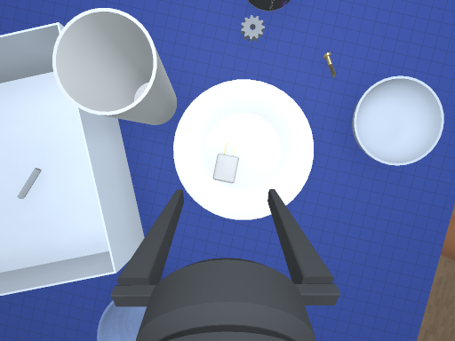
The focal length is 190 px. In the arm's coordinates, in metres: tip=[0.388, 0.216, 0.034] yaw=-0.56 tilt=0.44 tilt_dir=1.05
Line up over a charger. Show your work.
Charger: pixel (226, 167)
Where the gripper would land: (227, 185)
Error right in the image ≈ -0.001 m
Error up in the image ≈ 0.026 m
Image right, in the arm's axes = (cos(yaw), sin(yaw)) = (cos(-0.56), sin(-0.56)) = (0.847, -0.531)
Image up, in the arm's axes = (-sin(yaw), cos(yaw)) = (0.531, 0.847)
Move = error right · image right + error up · image up = -0.001 · (0.847, -0.531) + 0.026 · (0.531, 0.847) = (0.013, 0.023) m
Target = tip + move = (0.388, 0.216) + (0.013, 0.023) = (0.401, 0.239) m
Distance to move = √(0.013² + 0.023²) = 0.026 m
Lined up already (within 0.02 m)? 0.026 ≥ 0.02, so no
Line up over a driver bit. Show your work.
Driver bit: pixel (28, 183)
Where the gripper would land: (227, 185)
Error right in the image ≈ -0.277 m
Error up in the image ≈ 0.005 m
Image right, in the arm's axes = (cos(yaw), sin(yaw)) = (cos(-0.56), sin(-0.56)) = (0.847, -0.531)
Image up, in the arm's axes = (-sin(yaw), cos(yaw)) = (0.531, 0.847)
Move = error right · image right + error up · image up = -0.277 · (0.847, -0.531) + 0.005 · (0.531, 0.847) = (-0.232, 0.151) m
Target = tip + move = (0.388, 0.216) + (-0.232, 0.151) = (0.156, 0.367) m
Distance to move = √((-0.232)² + 0.151²) = 0.277 m
Lined up already (within 0.02 m)? 0.277 ≥ 0.02, so no
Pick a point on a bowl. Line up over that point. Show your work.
Bowl: pixel (398, 121)
Where the gripper would land: (227, 185)
Error right in the image ≈ 0.236 m
Error up in the image ≈ 0.089 m
Image right, in the arm's axes = (cos(yaw), sin(yaw)) = (cos(-0.56), sin(-0.56)) = (0.847, -0.531)
Image up, in the arm's axes = (-sin(yaw), cos(yaw)) = (0.531, 0.847)
Move = error right · image right + error up · image up = 0.236 · (0.847, -0.531) + 0.089 · (0.531, 0.847) = (0.247, -0.050) m
Target = tip + move = (0.388, 0.216) + (0.247, -0.050) = (0.635, 0.166) m
Distance to move = √(0.247² + (-0.050)²) = 0.252 m
Lined up already (within 0.02 m)? 0.252 ≥ 0.02, so no
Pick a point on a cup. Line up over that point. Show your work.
Cup: pixel (113, 67)
Where the gripper would land: (227, 185)
Error right in the image ≈ -0.128 m
Error up in the image ≈ 0.140 m
Image right, in the arm's axes = (cos(yaw), sin(yaw)) = (cos(-0.56), sin(-0.56)) = (0.847, -0.531)
Image up, in the arm's axes = (-sin(yaw), cos(yaw)) = (0.531, 0.847)
Move = error right · image right + error up · image up = -0.128 · (0.847, -0.531) + 0.140 · (0.531, 0.847) = (-0.034, 0.187) m
Target = tip + move = (0.388, 0.216) + (-0.034, 0.187) = (0.354, 0.403) m
Distance to move = √((-0.034)² + 0.187²) = 0.190 m
Lined up already (within 0.02 m)? 0.190 ≥ 0.02, so no
